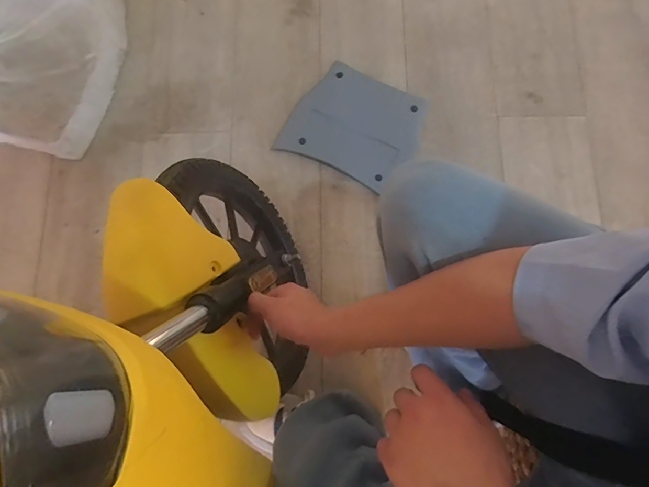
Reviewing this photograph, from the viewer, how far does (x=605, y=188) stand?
848 millimetres

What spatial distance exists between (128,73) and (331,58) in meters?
0.46

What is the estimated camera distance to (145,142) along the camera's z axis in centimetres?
88.4

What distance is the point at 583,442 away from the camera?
351 millimetres

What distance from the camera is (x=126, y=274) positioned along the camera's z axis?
416mm

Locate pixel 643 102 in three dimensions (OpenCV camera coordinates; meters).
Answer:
(0.724, -0.320, 0.904)

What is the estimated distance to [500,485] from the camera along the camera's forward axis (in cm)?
26.1

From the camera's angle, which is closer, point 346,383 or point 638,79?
point 346,383

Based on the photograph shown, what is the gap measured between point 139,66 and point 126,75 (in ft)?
0.12

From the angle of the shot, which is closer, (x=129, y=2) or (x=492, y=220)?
(x=492, y=220)

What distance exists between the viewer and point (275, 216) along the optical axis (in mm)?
768

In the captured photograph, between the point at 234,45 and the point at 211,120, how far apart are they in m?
0.19

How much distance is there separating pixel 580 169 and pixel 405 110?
0.40 meters

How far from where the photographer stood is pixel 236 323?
49.4 centimetres

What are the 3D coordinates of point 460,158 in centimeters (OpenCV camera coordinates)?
(29.8, -18.7, 87.5)

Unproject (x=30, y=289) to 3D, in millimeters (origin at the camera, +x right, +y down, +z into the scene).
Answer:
(-591, 92, 802)

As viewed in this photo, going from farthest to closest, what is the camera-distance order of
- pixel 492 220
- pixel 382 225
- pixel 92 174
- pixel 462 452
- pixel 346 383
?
pixel 92 174 → pixel 346 383 → pixel 382 225 → pixel 492 220 → pixel 462 452

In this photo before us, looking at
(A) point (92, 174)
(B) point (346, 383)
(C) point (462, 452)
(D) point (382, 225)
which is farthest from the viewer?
(A) point (92, 174)

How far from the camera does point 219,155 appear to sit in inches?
34.43

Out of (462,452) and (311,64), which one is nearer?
(462,452)

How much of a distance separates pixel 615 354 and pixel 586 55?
0.93m

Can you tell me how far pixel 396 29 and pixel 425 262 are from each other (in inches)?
29.31

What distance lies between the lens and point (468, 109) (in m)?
0.91
